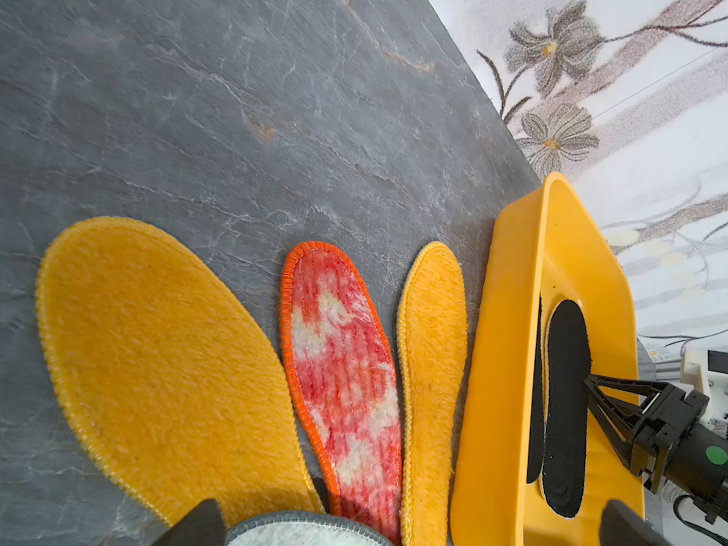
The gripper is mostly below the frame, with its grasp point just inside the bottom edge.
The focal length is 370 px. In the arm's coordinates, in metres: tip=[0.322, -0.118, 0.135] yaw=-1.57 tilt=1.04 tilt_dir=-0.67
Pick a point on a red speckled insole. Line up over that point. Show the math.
Red speckled insole: pixel (335, 346)
Where the gripper would land: (239, 478)
Error right in the image ≈ 0.049 m
Error up in the image ≈ 0.065 m
Image right, in the arm's axes = (cos(yaw), sin(yaw)) = (cos(-1.57), sin(-1.57)) = (0.001, -1.000)
Image up, in the arm's axes = (-sin(yaw), cos(yaw)) = (1.000, 0.001)
Move = error right · image right + error up · image up = 0.049 · (0.001, -1.000) + 0.065 · (1.000, 0.001) = (0.065, -0.049) m
Goal = tip + move = (0.322, -0.118) + (0.065, -0.049) = (0.387, -0.167) m
Length of the move = √(0.065² + (-0.049)²) = 0.081 m
Lined up before the move (within 0.02 m)? 0.081 ≥ 0.02, so no
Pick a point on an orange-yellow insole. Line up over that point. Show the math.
Orange-yellow insole: pixel (167, 375)
Where the gripper would land: (239, 478)
Error right in the image ≈ -0.034 m
Error up in the image ≈ 0.042 m
Image right, in the arm's axes = (cos(yaw), sin(yaw)) = (cos(-1.57), sin(-1.57)) = (0.001, -1.000)
Image up, in the arm's axes = (-sin(yaw), cos(yaw)) = (1.000, 0.001)
Move = error right · image right + error up · image up = -0.034 · (0.001, -1.000) + 0.042 · (1.000, 0.001) = (0.042, 0.034) m
Goal = tip + move = (0.322, -0.118) + (0.042, 0.034) = (0.364, -0.084) m
Length of the move = √(0.042² + 0.034²) = 0.054 m
Lined up before the move (within 0.02 m)? 0.054 ≥ 0.02, so no
